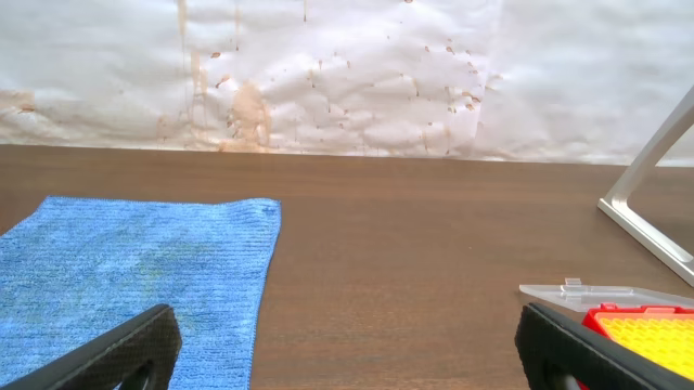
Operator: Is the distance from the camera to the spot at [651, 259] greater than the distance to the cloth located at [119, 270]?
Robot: yes
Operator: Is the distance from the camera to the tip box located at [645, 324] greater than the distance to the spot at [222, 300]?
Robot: no
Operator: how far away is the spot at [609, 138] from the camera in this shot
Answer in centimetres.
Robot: 63.3 cm
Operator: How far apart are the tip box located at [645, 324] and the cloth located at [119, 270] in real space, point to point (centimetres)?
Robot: 44.4 cm
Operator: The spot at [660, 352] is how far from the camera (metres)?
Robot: 0.230 m
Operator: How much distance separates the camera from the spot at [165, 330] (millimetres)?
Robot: 94 mm
